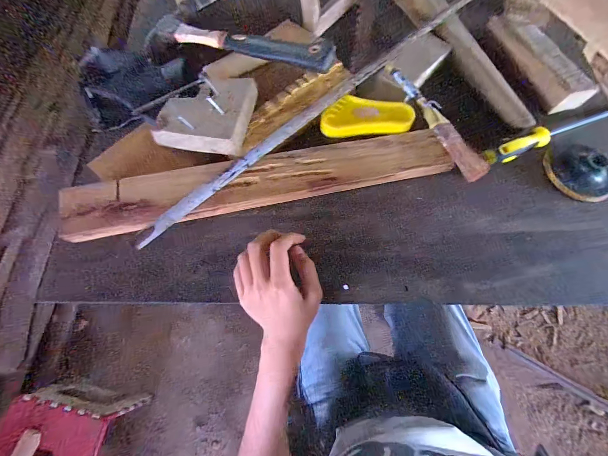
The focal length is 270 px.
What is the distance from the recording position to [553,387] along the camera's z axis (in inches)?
36.47

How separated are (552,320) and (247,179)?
51.13 inches

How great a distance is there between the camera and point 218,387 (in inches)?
12.81

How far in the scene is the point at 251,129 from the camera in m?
0.34

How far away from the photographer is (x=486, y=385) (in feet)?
1.51

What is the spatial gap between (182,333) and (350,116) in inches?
13.46

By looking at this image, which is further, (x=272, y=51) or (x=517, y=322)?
(x=517, y=322)

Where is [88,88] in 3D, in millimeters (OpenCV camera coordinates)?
(-258, -166, 322)

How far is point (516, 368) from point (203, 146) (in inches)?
48.01

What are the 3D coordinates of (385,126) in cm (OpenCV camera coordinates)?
(11.0, -13.7, 36.3)

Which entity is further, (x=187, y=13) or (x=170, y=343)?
(x=187, y=13)

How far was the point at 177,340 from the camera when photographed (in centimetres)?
30.2

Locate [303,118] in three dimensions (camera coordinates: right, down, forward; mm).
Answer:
(-1, -141, 347)

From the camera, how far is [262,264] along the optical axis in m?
0.27

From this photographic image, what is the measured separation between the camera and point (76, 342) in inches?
8.50

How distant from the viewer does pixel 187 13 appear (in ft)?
1.48

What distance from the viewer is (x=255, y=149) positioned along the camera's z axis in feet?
1.09

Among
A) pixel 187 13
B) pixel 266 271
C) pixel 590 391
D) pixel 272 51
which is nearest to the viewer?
pixel 266 271

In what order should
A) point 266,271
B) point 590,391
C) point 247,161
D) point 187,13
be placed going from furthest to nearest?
point 590,391 → point 187,13 → point 247,161 → point 266,271

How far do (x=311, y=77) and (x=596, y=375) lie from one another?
1.37m

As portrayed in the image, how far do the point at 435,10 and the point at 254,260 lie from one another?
51.0 centimetres

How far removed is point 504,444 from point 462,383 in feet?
0.28

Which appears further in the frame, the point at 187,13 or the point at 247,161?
the point at 187,13
